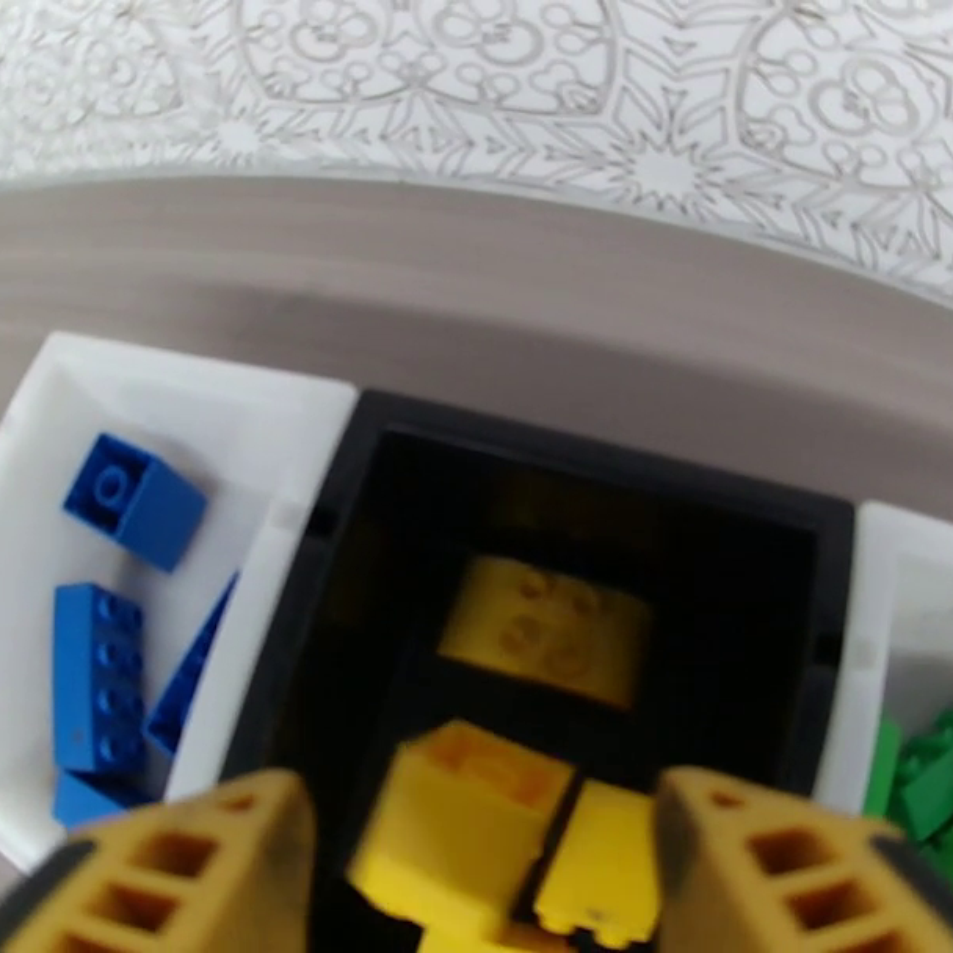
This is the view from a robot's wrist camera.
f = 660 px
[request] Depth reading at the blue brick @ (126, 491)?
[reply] ~0.194 meters
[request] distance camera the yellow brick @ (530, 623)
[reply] ~0.183 meters
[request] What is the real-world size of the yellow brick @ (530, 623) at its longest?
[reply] ~0.057 meters
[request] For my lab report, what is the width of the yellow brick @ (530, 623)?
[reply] ~0.031 meters
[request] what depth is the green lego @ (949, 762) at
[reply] ~0.139 meters
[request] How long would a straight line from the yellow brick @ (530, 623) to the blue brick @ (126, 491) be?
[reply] ~0.138 meters
